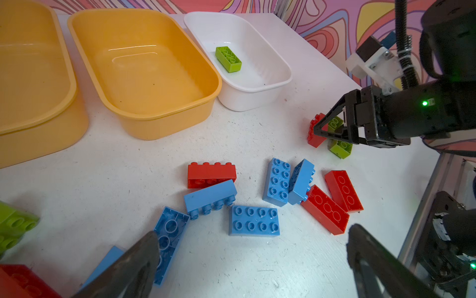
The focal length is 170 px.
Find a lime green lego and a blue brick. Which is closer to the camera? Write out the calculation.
Lime green lego: pixel (225, 56), depth ≈ 38.7 cm
Blue brick: pixel (252, 220), depth ≈ 21.3 cm
Compare the depths: 21.3 < 38.7
Answer: blue brick
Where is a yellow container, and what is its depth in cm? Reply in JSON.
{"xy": [157, 82], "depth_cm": 31.3}
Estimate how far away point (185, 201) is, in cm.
19.3
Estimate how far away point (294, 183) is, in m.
0.25
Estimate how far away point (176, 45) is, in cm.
34.1
